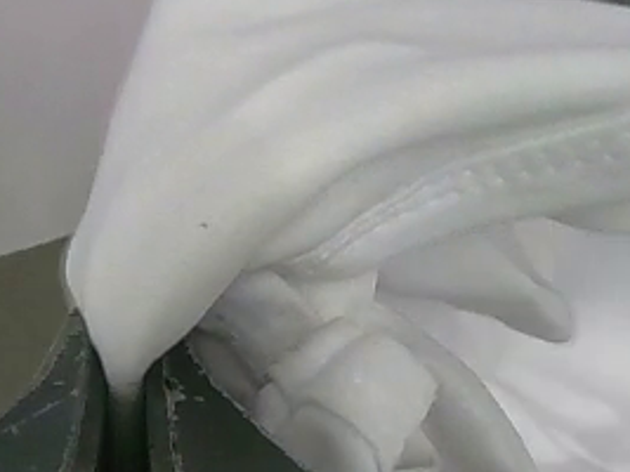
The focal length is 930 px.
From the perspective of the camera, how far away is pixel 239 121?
0.12m

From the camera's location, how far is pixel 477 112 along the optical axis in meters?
0.12

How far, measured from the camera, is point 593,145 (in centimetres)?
13.0

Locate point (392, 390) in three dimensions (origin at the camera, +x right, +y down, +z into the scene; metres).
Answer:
(0.011, 0.022, 0.140)

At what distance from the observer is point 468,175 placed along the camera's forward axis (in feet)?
0.43

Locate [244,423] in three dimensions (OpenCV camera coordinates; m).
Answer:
(-0.008, 0.019, 0.097)

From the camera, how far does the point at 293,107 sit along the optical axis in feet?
0.41

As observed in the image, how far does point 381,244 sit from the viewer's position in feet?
0.43

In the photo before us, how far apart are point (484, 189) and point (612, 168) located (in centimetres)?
1.7

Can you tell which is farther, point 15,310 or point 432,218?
point 15,310

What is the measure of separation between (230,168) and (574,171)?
47mm

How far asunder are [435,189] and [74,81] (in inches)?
15.04

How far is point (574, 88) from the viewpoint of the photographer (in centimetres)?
12.7

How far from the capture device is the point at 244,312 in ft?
0.44

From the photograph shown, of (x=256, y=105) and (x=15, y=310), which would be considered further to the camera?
(x=15, y=310)

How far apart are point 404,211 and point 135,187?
0.122 feet

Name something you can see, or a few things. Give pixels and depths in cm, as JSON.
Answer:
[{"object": "white t-shirt", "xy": [416, 171], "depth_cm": 13.1}]
